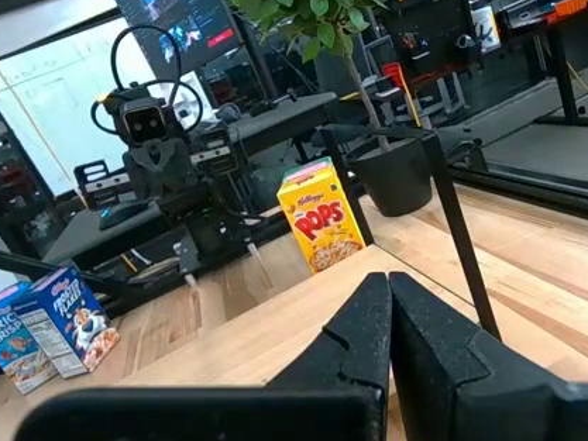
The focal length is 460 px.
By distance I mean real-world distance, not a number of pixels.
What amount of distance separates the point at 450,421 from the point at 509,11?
370.1 cm

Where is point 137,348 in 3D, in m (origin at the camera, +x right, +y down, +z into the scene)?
(-0.197, 0.163, 0.613)

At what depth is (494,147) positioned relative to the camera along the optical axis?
3463 millimetres

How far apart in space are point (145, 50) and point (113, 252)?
734 millimetres

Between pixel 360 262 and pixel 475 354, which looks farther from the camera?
pixel 360 262

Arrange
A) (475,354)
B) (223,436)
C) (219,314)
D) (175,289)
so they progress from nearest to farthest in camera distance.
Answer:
1. (223,436)
2. (475,354)
3. (219,314)
4. (175,289)

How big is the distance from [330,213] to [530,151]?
3.075 meters

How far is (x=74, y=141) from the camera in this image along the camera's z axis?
3.306 metres

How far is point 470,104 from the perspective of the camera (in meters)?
3.875

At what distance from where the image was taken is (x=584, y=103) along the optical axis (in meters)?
3.324

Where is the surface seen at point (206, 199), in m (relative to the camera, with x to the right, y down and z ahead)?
(-0.134, -0.034, 0.742)

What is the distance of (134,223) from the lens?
3.571 feet

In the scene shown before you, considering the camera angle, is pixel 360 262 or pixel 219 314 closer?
pixel 360 262

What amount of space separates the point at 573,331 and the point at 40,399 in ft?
1.960

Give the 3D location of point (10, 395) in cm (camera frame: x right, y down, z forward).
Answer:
(-37.0, 23.0, 65.2)

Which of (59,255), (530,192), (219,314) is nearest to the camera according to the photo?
(530,192)

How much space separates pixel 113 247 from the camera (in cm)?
108.4

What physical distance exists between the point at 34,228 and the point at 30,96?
0.951m

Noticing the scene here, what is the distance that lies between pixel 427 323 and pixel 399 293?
1.5 cm

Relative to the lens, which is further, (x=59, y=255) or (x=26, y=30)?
(x=26, y=30)

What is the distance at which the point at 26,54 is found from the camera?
3153 millimetres

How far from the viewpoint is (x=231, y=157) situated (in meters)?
0.595

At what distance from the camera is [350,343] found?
2.72 inches
